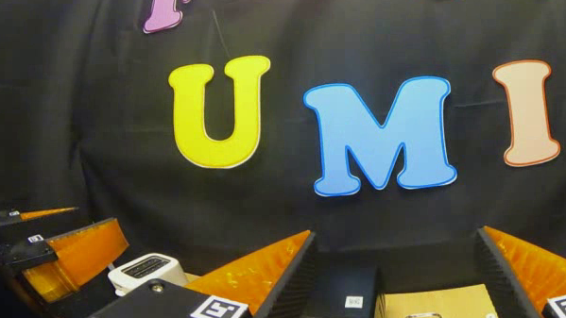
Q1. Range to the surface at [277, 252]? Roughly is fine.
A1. 14 centimetres.

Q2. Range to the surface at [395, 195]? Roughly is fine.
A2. 68 centimetres.

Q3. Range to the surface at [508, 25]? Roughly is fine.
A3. 54 centimetres.

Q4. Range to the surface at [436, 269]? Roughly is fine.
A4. 66 centimetres.

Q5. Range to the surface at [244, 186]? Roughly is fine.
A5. 79 centimetres.

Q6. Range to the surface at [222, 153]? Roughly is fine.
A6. 79 centimetres.

